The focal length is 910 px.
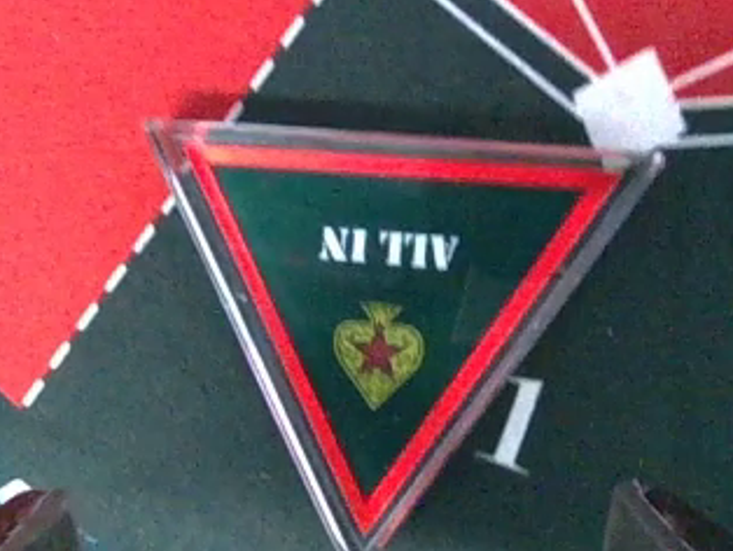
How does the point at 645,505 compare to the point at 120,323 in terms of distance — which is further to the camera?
the point at 120,323

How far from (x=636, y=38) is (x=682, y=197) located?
0.073 ft

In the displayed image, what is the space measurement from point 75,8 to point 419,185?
60mm

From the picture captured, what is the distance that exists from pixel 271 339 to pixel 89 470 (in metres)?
0.037

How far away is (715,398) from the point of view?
0.410 feet

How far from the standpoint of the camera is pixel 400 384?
130 millimetres

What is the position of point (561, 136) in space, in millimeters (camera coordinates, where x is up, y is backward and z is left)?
(19, -125, -27)

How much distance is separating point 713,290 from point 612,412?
0.021 metres

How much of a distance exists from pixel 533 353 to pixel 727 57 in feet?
0.156

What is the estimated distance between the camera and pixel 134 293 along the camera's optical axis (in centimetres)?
13.7

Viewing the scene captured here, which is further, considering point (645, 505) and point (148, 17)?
point (148, 17)

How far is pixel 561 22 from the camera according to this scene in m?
0.124

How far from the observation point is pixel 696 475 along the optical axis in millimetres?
126

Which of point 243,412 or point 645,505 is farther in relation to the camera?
point 243,412

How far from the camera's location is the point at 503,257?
126mm

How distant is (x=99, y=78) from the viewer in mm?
136

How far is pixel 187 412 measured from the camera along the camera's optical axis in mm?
137

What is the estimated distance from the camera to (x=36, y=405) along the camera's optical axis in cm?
14.1

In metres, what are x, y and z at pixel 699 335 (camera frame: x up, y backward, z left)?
(-0.008, -0.125, -0.045)

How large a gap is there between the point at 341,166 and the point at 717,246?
52 mm

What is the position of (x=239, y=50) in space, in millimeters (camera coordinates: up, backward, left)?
(33, -132, 19)
